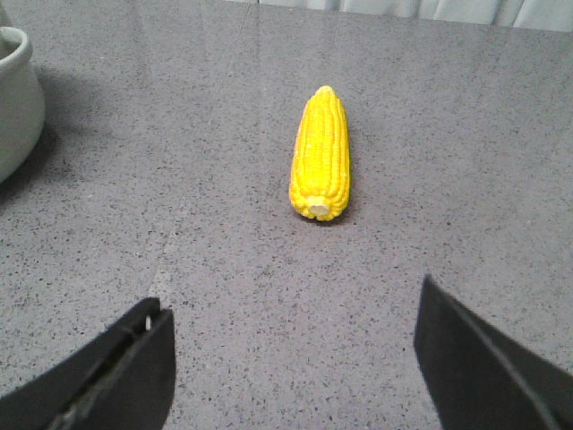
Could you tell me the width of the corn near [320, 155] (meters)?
The estimated width of the corn near [320, 155] is 0.051 m.
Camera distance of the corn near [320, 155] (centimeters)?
Looking through the camera, the corn near [320, 155] is about 37.6 cm away.
